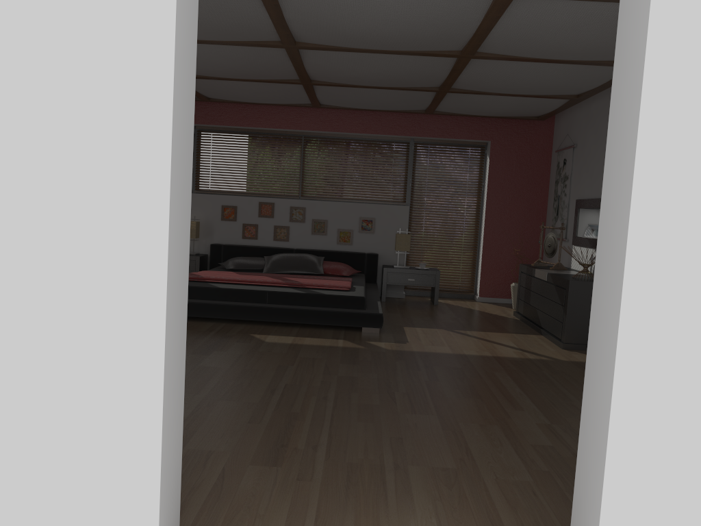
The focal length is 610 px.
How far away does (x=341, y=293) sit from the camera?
5.77 meters

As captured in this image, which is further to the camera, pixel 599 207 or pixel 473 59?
pixel 599 207

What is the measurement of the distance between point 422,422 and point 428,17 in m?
2.48

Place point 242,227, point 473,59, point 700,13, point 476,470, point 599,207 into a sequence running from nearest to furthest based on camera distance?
point 700,13
point 476,470
point 473,59
point 599,207
point 242,227

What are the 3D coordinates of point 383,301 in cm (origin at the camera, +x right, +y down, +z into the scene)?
(40, 48, 751)

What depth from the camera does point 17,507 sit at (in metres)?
1.68

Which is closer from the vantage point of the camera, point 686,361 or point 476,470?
point 686,361

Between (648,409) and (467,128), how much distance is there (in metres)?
6.62

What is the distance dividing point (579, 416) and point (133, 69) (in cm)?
302

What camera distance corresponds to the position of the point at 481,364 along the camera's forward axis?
458cm

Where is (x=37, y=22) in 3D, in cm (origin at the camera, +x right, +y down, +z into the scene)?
(-81, -62, 156)

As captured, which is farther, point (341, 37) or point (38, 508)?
point (341, 37)

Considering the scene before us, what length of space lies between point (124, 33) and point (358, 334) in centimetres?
411

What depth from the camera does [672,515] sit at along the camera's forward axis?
5.38ft

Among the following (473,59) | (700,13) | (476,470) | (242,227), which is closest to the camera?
(700,13)

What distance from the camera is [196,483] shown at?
2379 millimetres

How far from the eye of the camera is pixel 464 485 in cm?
250

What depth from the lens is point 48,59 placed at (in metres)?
1.57

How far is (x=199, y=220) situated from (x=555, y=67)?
471 cm

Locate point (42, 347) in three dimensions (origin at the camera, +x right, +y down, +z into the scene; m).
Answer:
(-0.83, 0.23, 1.64)

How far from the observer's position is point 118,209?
160 centimetres

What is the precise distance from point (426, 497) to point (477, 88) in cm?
455

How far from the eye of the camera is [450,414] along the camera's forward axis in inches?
133
